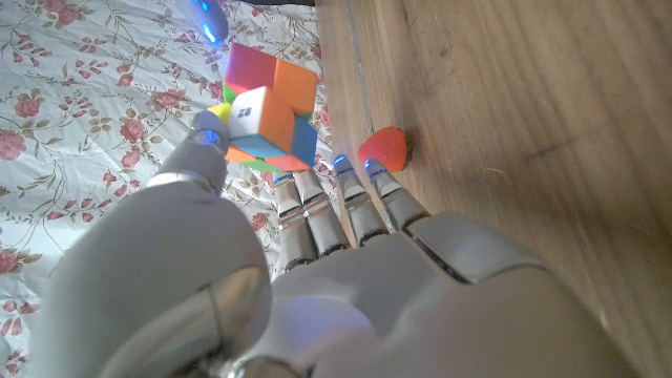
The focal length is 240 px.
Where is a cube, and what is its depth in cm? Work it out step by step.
Position in the image: (263, 116)
Edges: (229, 122), (294, 122)
Apparent size = 294 - 229 = 65 px
Physical size: about 3.2 cm
Depth = focal length * physical size / apparent size = 240 * 3.2 / 65 = 11.8 cm
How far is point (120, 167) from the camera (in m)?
0.505
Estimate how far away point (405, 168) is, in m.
0.234
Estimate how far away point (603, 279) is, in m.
0.090
